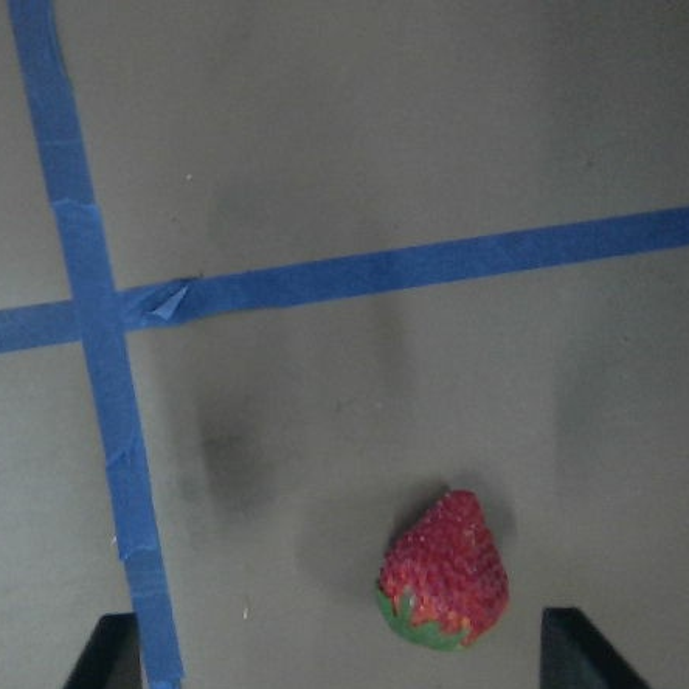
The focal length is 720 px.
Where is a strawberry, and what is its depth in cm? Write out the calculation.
Pixel: (443, 578)
Opposite edges: (394, 630), (492, 537)
Apparent span = sqrt((492 - 394)^2 + (630 - 537)^2) = 135 px
True span: about 3.4 cm
Distance from the camera = focal length * true span / apparent span = 720 * 3.4 / 135 = 18.1 cm
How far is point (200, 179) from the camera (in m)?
0.165
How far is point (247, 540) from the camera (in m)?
0.189
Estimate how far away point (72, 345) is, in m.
0.171
